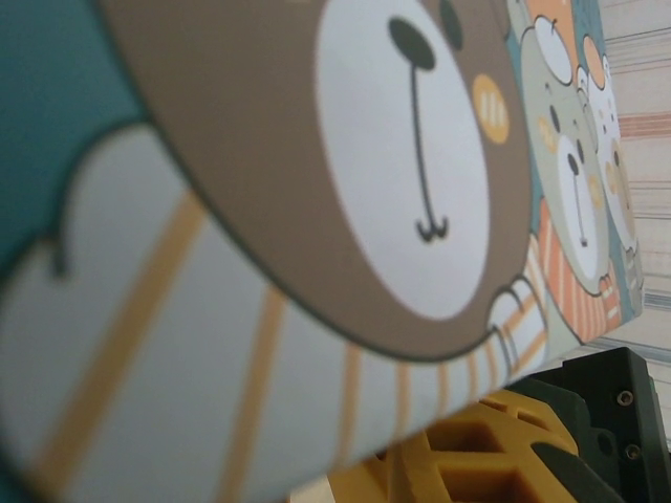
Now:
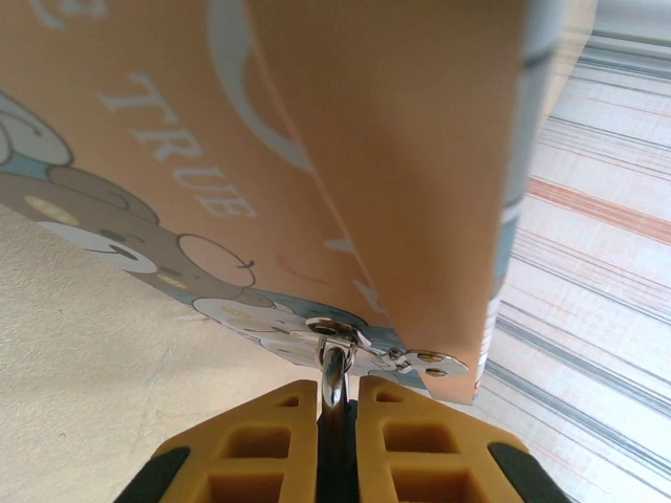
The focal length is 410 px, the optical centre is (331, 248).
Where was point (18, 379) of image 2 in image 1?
out of view
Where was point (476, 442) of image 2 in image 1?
on the gripper
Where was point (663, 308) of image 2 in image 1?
out of view
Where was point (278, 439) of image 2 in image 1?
on the gripper
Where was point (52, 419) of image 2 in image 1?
out of view
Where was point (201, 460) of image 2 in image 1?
on the gripper
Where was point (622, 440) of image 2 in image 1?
out of view
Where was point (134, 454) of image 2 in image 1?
out of view
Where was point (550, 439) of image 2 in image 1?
out of view
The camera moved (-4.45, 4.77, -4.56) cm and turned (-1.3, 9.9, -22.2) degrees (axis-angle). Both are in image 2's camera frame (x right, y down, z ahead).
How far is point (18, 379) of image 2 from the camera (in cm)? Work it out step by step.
Same point in image 1: out of view, so can't triangulate
Depth: about 12.8 cm
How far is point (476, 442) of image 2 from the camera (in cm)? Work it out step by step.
Same point in image 1: it moves with the camera, so can't triangulate
Depth: about 6.3 cm
